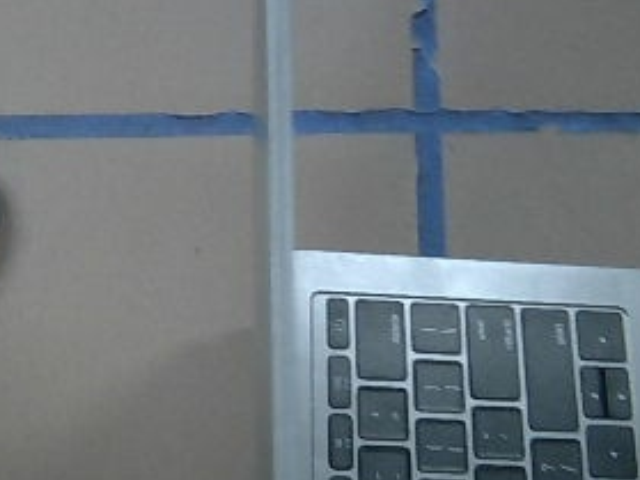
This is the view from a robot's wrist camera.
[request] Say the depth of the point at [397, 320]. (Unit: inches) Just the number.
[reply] 13.4
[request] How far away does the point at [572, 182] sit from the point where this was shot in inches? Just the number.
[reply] 16.0
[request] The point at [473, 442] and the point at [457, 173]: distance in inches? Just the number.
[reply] 4.6
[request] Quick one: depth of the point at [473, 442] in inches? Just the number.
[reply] 12.9
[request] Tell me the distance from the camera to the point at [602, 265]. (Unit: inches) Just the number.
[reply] 15.5
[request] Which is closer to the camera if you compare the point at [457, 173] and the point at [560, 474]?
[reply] point at [560, 474]
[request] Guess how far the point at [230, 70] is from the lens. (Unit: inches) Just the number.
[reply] 16.5
